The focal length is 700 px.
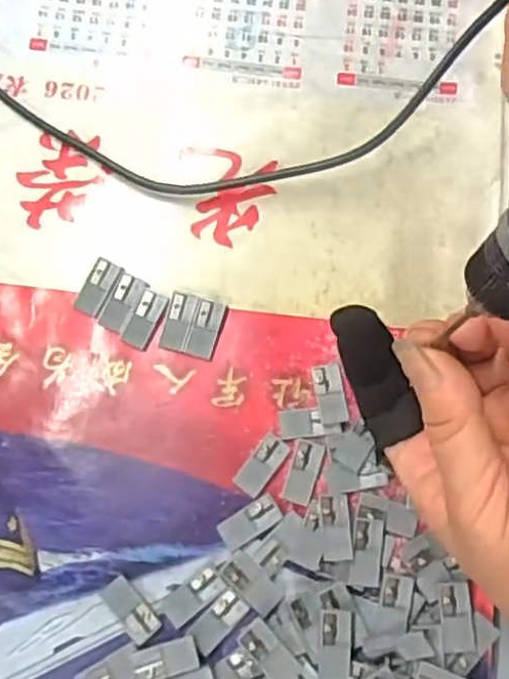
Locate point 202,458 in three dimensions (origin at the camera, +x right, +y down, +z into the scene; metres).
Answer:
(-0.024, 0.054, 0.327)

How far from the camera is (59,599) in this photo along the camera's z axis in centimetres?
31.8

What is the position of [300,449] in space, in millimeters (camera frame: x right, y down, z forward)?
(21, 50, 323)

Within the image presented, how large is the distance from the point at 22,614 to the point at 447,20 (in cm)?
35.8

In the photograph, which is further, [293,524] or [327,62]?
[327,62]

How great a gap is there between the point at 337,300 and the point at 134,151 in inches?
4.98

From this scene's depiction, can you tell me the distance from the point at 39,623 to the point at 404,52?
0.327 meters

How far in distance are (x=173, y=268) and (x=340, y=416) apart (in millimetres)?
107

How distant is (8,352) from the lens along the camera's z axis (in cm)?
33.9

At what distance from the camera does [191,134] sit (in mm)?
355

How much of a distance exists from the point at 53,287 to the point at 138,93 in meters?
0.110

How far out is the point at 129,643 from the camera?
0.310 metres

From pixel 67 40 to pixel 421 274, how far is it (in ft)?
0.733

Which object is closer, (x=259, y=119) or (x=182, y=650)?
(x=182, y=650)

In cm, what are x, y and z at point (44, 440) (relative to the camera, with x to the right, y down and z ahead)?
(-9.6, 4.6, 33.0)

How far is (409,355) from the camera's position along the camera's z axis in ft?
0.774

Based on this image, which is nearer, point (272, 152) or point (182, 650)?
point (182, 650)

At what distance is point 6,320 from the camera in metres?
0.341

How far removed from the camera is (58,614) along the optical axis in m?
0.317

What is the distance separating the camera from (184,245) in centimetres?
34.6

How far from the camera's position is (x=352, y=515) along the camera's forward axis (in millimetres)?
314
